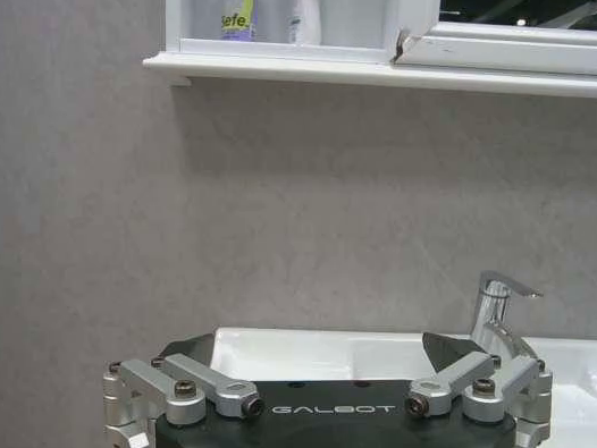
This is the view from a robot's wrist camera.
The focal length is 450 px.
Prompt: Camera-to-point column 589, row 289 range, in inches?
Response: 28.1in

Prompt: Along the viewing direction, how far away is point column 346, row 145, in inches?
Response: 26.2in

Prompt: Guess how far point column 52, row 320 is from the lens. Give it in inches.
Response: 27.4in

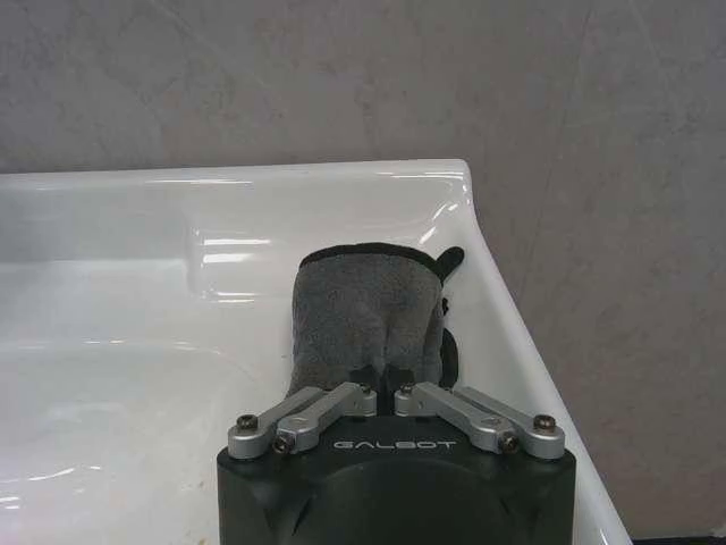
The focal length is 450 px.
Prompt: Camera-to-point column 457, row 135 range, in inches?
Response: 14.0in

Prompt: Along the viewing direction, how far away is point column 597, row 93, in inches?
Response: 13.5in

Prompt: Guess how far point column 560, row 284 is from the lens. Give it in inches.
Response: 17.8in

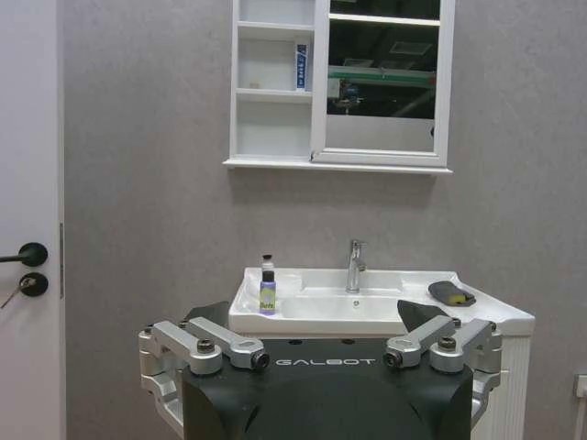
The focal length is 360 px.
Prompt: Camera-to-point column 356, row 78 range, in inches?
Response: 49.3in

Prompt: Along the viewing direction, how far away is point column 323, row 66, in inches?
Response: 47.7in

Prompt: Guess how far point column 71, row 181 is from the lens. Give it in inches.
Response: 48.9in

